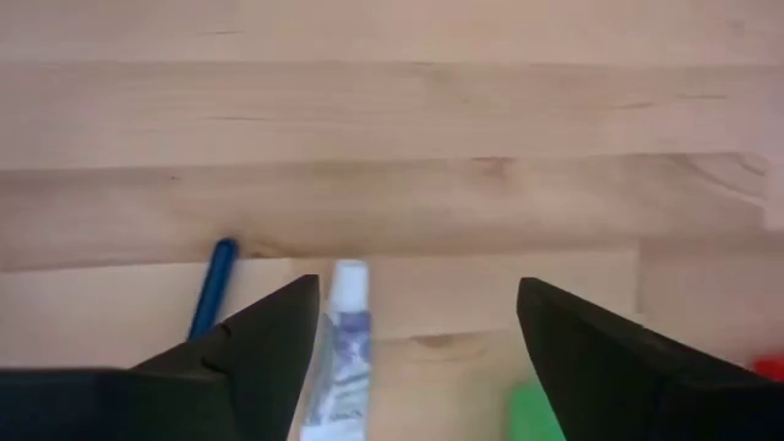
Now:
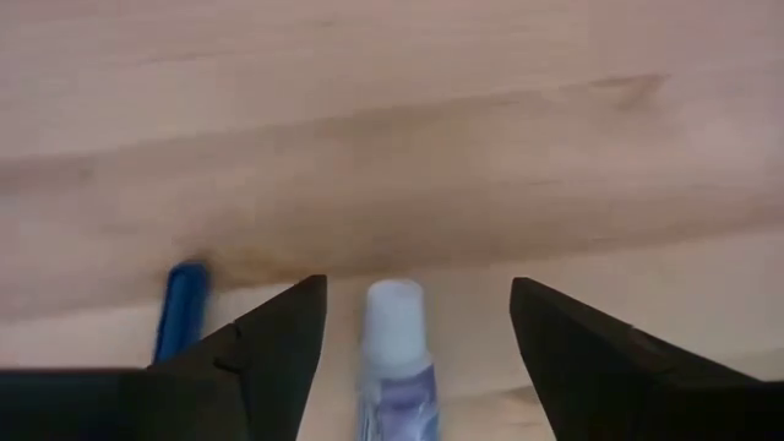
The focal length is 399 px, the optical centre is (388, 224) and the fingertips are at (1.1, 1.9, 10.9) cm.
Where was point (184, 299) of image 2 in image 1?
[224, 260]
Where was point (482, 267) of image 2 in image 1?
[403, 257]
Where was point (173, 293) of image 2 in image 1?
[217, 256]
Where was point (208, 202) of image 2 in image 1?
[242, 203]
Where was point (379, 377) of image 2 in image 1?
[338, 311]
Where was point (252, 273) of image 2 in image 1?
[265, 249]
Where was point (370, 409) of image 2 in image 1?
[331, 329]
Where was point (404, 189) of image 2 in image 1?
[360, 206]
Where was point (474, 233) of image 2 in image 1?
[400, 236]
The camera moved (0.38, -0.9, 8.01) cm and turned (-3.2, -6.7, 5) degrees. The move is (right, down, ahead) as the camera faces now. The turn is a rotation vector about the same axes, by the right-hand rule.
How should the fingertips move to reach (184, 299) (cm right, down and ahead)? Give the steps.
Same point in image 1: (224, 260)
Lens distortion: small
Without the rotation = (224, 260) rotated by (3.2, 6.7, -5) degrees = (279, 248)
Shift in x = 279 - 184 = 95 px
Pixels from centre = 279 - 388 = -109 px
Depth = (focal length × move right - pixels from centre × move ahead) / shift = (399 × 0.38 - (-109) × 8.01) / 95 = (151.62 - (-873.09)) / 95 = 1024.71 / 95 = 10.8 cm
Right of the camera = (x - centre x) × depth / focal length = (184 - 388) × 10.8 / 399 = -5.5 cm
Down from the camera = (y - centre y) × depth / focal length = (299 - 224) × 10.8 / 399 = 2.0 cm
Offset = (right, down, depth) - fingertips = (-5.5, 2.0, 10.8) - (1.1, 1.9, 10.9) = (-6.6, 0.1, -0.1) cm
Between the fingers? no
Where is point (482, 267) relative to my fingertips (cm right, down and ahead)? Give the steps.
Same point in image 1: (403, 257)
Lens distortion: small
Without the rotation = (403, 257) rotated by (3.2, 6.7, -5) degrees = (452, 231)
Shift in y = 231 - 267 = -36 px
Pixels from centre = 231 - 224 = 7 px
Depth = (focal length × move down - pixels from centre × move ahead) / shift = (399 × (-0.9) - 7 × 8.01) / (-36) = (-359.1 - 56.07) / (-36) = -415.17 / (-36) = 11.5 cm
Right of the camera = (x - centre x) × depth / focal length = (482 - 388) × 11.5 / 399 = 2.7 cm
Down from the camera = (y - centre y) × depth / focal length = (267 - 224) × 11.5 / 399 = 1.2 cm
Offset = (right, down, depth) - fingertips = (2.7, 1.2, 11.5) - (1.1, 1.9, 10.9) = (1.6, -0.7, 0.6) cm
Between the fingers? maybe
